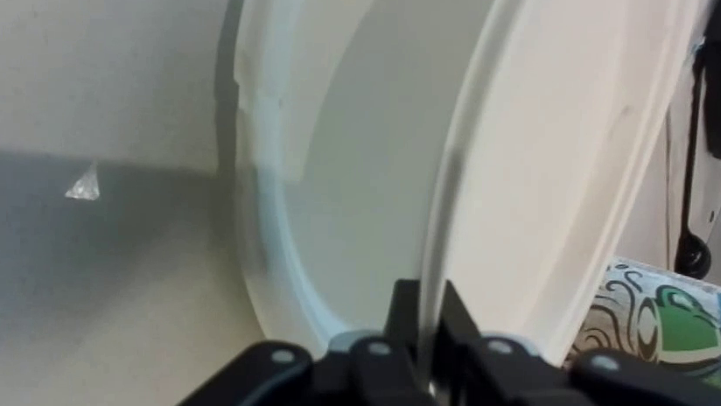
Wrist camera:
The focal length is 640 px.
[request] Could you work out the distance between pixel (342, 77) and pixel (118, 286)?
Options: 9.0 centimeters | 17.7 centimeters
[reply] 9.0 centimeters
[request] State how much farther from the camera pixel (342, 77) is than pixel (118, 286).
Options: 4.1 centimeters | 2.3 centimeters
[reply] 4.1 centimeters
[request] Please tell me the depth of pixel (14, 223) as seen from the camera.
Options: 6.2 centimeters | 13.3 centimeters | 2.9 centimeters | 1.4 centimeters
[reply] 13.3 centimeters
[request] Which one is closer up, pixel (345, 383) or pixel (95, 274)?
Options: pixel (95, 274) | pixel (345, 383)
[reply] pixel (345, 383)
